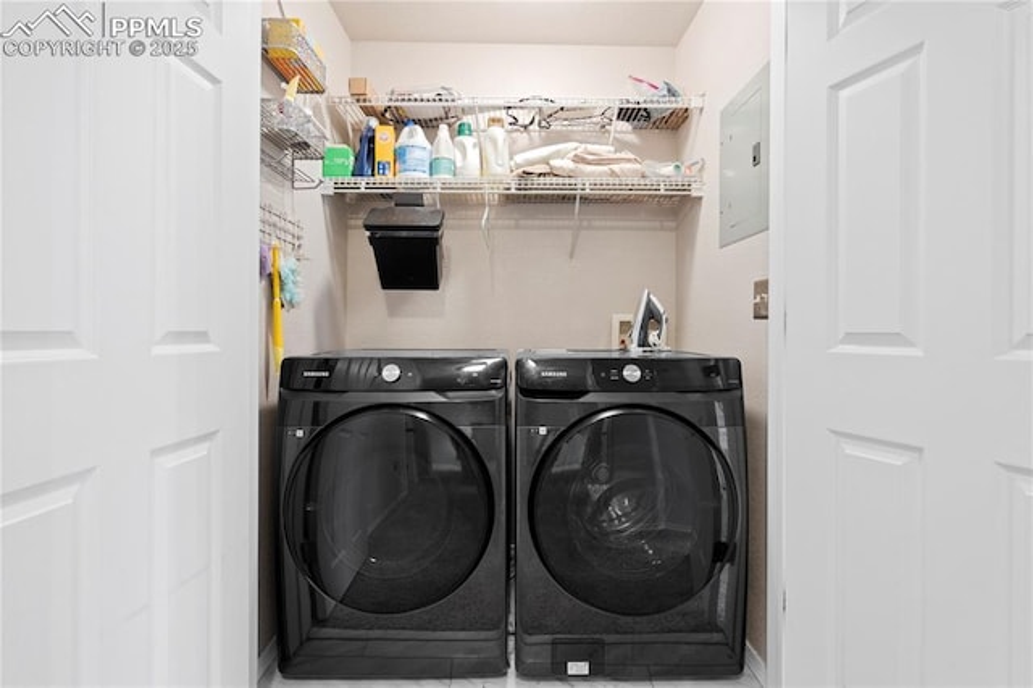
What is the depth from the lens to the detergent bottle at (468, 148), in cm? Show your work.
Edge pixels: (464, 119), (469, 178)
Physical size across the line of sight: about 22.4 cm
Size in the image = sqrt((469 - 464)^2 + (178 - 119)^2) = 59 px
Focal length: about 590 px
Distance = focal length * physical size / size in the image = 590 * 22.4 / 59 = 224.0 cm
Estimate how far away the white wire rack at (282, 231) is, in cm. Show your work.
Edge pixels: (260, 204), (304, 256)
Physical size across the line of sight: about 20.9 cm
Size in the image = sqrt((304 - 260)^2 + (256 - 204)^2) = 68 px
Distance = focal length * physical size / size in the image = 590 * 20.9 / 68 = 181.3 cm
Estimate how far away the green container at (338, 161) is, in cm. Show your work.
Edge pixels: (338, 144), (338, 178)
Physical size across the line of sight: about 12.1 cm
Size in the image = 178 - 144 = 34 px
Distance = focal length * physical size / size in the image = 590 * 12.1 / 34 = 210.0 cm
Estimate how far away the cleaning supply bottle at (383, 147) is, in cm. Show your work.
Edge pixels: (384, 124), (384, 176)
Physical size across the line of sight: about 19.4 cm
Size in the image = 176 - 124 = 52 px
Distance = focal length * physical size / size in the image = 590 * 19.4 / 52 = 220.1 cm
